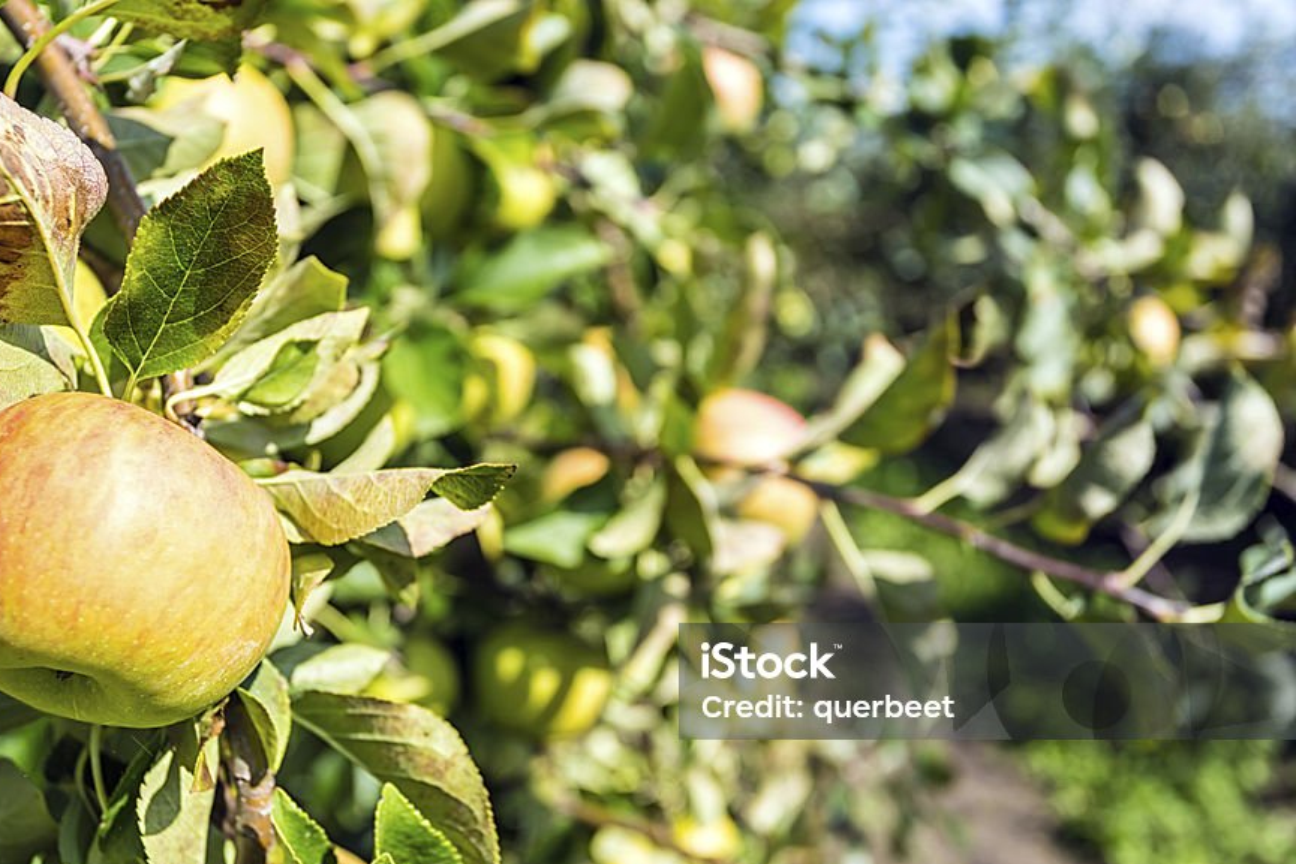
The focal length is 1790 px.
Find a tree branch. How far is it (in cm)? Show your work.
Position in the image: (997, 547)
Edges: (770, 466), (1187, 611)
Size in the image = √((1187 - 770)² + (611 - 466)²) = 441 px
Actual size ≈ 16.9 cm
Depth = focal length · actual size / size in the image = 1790 · 16.9 / 441 = 68.6 cm
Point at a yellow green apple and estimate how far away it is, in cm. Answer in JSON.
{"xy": [99, 562], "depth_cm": 37.3}
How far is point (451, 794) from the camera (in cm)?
45.2
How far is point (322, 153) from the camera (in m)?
0.674
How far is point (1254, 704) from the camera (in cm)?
72.9
